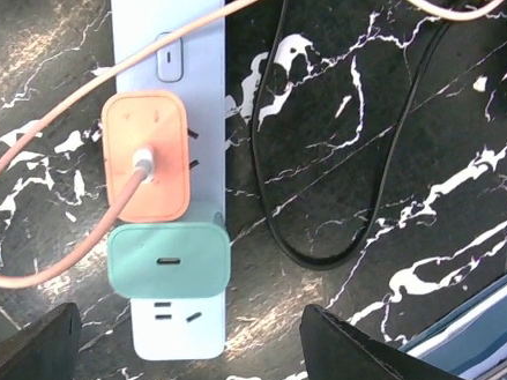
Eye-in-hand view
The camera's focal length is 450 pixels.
Question: If the gripper travels 0.044 meters the way it's pointing, do its fingertips stop short of the point level with the power strip at (166, 16)? Return a boolean.
Answer: true

Question: If you start at the power strip at (166, 16) and move toward the orange plug at (148, 156) in the picture, do you go down or up?
Answer: down

Question: Right or left: which way would the orange plug at (148, 156) need to move to be horizontally centred in the frame?
Answer: right

